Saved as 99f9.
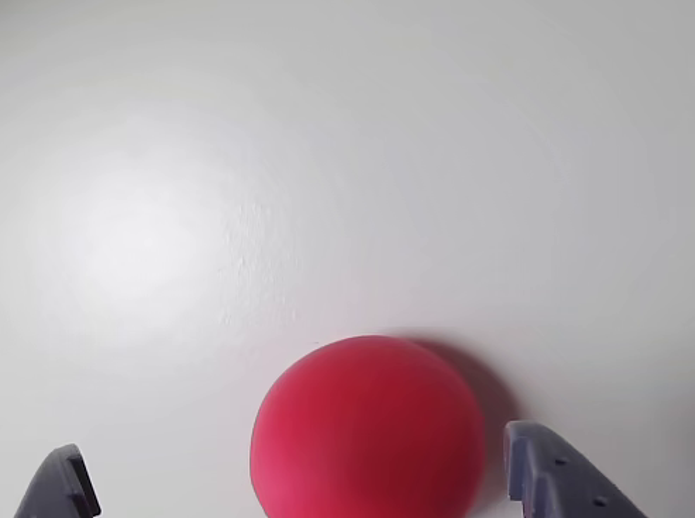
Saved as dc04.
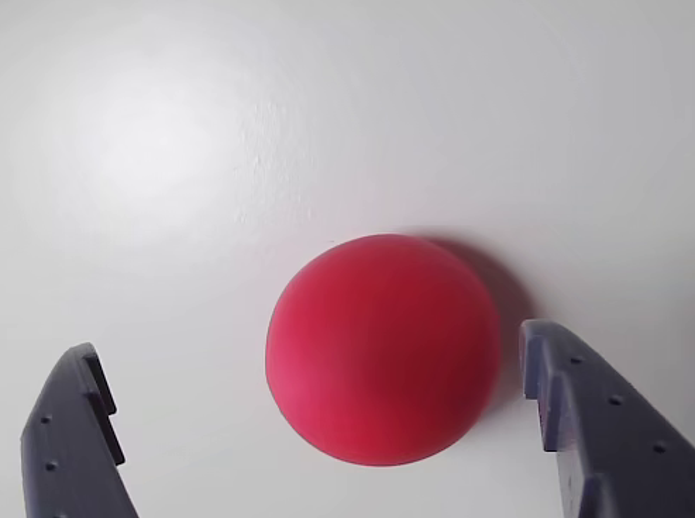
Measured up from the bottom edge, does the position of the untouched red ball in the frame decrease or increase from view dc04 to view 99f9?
Decrease
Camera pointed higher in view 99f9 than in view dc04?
Yes
